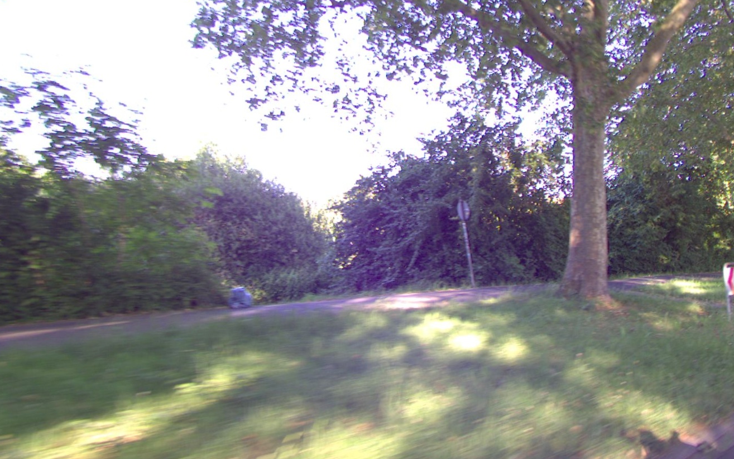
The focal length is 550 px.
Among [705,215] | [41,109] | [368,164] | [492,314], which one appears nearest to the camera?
[492,314]

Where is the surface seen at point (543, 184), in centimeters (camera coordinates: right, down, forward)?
(737, -179, 2341)

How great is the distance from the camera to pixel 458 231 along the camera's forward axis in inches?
813

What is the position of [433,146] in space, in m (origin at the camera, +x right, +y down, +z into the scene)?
(2.75, -3.32, 23.18)

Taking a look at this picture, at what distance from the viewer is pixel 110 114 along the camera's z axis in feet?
34.6

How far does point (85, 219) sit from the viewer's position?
11560mm

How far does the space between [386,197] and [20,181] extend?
48.4 feet

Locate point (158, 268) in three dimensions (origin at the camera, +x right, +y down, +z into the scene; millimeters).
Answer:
(-4432, 804, 11633)

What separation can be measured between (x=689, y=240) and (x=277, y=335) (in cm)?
3065

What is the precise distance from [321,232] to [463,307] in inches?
782

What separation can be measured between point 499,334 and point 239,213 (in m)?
18.7

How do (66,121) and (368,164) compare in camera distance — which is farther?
(368,164)

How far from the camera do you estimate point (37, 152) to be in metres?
9.41

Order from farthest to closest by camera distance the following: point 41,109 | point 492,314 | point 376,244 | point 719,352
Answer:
1. point 376,244
2. point 41,109
3. point 492,314
4. point 719,352

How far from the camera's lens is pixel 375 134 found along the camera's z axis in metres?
15.2

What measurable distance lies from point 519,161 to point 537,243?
3725 millimetres

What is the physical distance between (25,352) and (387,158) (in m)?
21.0

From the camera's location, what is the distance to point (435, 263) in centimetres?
2009

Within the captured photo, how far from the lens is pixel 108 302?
9843mm

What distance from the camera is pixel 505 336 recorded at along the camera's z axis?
7338 mm

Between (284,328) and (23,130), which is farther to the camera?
(23,130)

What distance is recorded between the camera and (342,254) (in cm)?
2276
